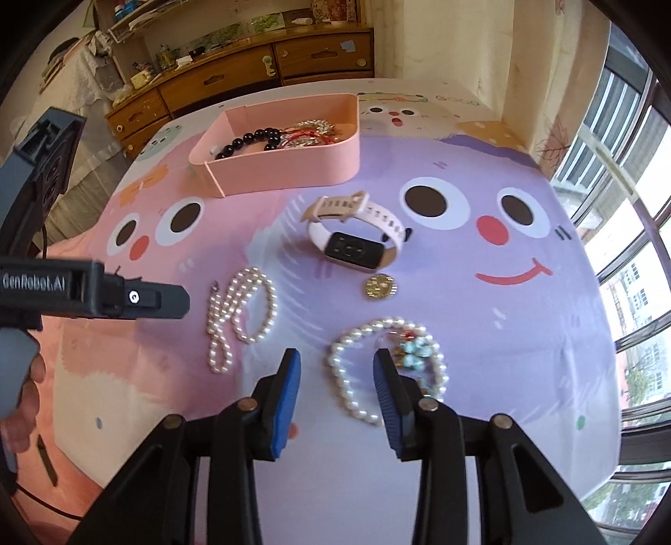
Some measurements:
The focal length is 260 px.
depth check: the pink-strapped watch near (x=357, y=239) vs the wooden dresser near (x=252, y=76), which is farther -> The wooden dresser
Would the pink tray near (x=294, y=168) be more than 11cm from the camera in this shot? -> Yes
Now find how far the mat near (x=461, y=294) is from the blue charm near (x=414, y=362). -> 6.4cm
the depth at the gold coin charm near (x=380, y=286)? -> 17.7cm
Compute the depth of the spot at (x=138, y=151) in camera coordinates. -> 83.2cm
